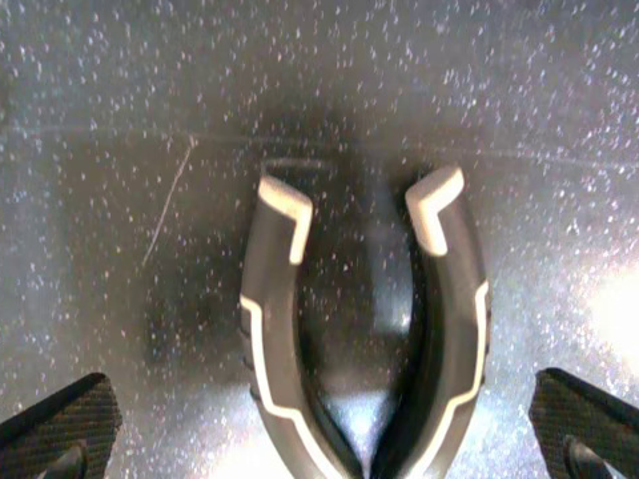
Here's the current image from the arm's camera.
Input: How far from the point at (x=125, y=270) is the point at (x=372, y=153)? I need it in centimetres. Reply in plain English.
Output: The direct distance between the point at (x=372, y=153) and the point at (x=125, y=270) works out to 6.6 cm.
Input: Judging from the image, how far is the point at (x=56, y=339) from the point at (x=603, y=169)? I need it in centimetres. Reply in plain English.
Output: The segment joining the point at (x=56, y=339) and the point at (x=603, y=169) has a length of 14.4 cm.
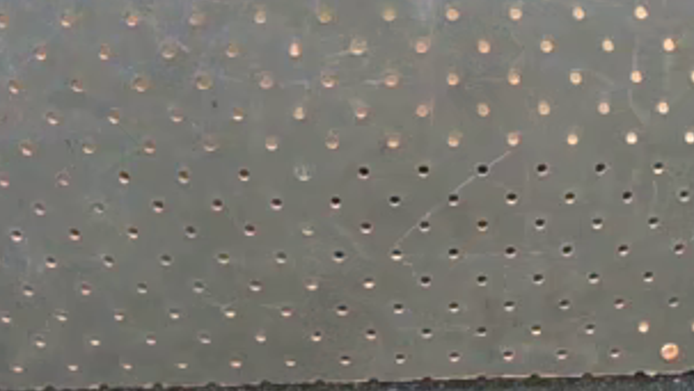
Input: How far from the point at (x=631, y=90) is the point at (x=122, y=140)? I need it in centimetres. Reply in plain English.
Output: The direct distance between the point at (x=122, y=140) and the point at (x=631, y=90) works out to 21.6 cm.
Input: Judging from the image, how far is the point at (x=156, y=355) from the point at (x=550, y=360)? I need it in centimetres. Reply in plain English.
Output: The segment joining the point at (x=156, y=355) and the point at (x=550, y=360) has a length of 18.8 cm.
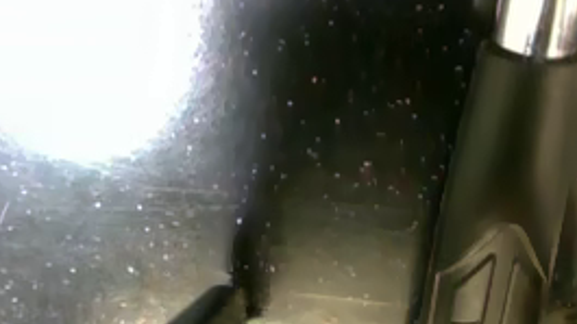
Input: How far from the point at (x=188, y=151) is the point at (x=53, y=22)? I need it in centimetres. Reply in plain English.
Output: The direct distance between the point at (x=53, y=22) and the point at (x=188, y=151) works out to 2.3 cm.
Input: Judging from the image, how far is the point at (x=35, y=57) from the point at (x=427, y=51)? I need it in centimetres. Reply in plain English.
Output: The segment joining the point at (x=35, y=57) and the point at (x=427, y=51) has a length of 4.9 cm.
